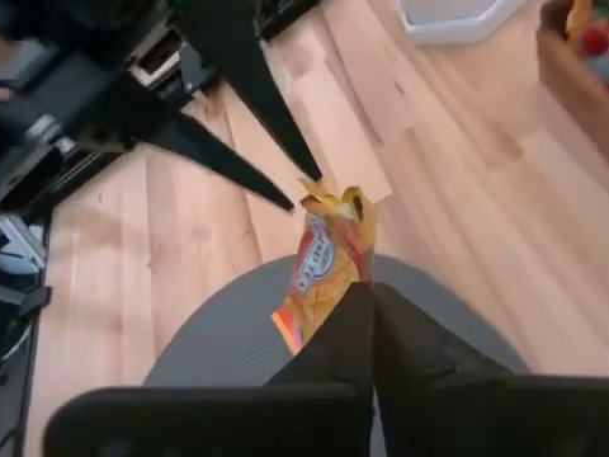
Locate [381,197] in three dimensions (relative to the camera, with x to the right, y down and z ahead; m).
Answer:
(0.064, -0.026, 0.339)

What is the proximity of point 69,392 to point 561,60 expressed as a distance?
0.535m

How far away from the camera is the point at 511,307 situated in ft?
0.822

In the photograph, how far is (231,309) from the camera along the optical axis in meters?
0.371

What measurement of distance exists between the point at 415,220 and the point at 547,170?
97mm

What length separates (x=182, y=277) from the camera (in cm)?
42.9

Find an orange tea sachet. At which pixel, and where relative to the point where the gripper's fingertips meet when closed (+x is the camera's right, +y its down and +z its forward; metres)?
(324, 259), offset (-0.011, -0.009, 0.032)

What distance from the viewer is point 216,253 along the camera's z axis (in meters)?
0.416

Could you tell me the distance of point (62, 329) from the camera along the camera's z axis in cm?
50.4

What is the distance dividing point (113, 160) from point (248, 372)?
0.422m

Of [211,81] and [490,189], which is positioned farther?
[211,81]

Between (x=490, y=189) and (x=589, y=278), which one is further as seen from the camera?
(x=490, y=189)

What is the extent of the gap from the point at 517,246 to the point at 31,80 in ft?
0.879

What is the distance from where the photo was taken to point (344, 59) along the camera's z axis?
17.22 inches

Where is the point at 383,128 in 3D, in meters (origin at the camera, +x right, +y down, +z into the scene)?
(0.072, -0.090, 0.368)

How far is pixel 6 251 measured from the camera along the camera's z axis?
681 mm

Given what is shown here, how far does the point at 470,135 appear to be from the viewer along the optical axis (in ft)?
1.044

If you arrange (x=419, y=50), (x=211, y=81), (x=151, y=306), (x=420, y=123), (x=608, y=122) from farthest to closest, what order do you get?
(x=211, y=81)
(x=151, y=306)
(x=419, y=50)
(x=420, y=123)
(x=608, y=122)
